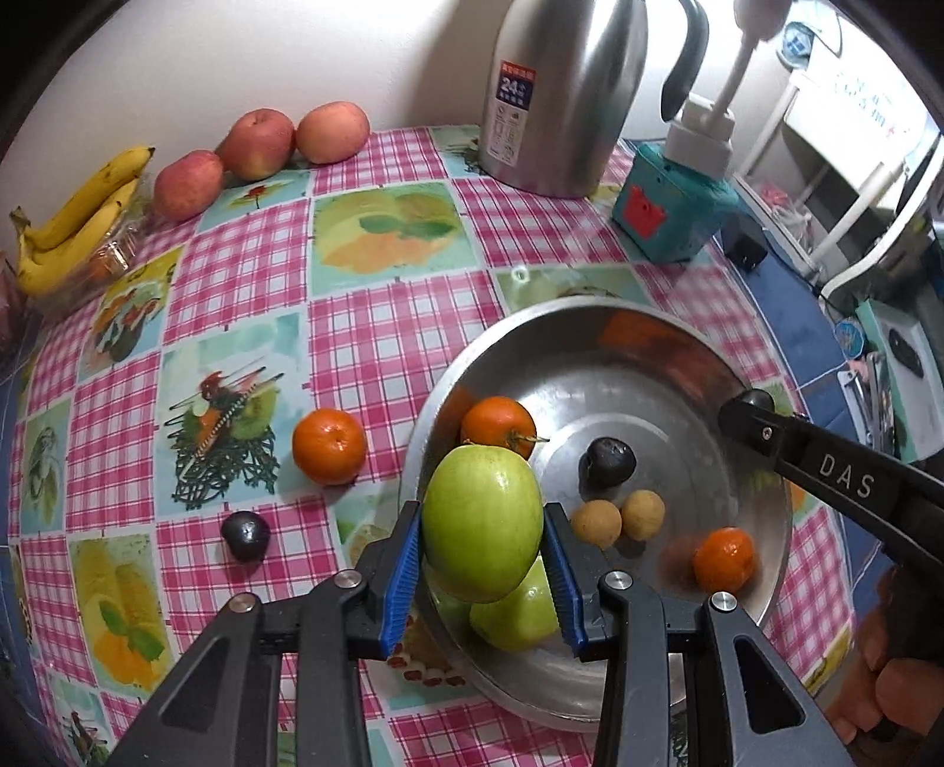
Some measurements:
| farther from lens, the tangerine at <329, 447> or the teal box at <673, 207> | teal box |
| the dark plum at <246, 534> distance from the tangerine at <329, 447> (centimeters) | 6.2 |
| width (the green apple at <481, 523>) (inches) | 1.4 |
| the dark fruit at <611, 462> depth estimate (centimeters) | 17.3 |
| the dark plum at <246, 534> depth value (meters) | 0.140 |
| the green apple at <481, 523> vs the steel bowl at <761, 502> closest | green apple |
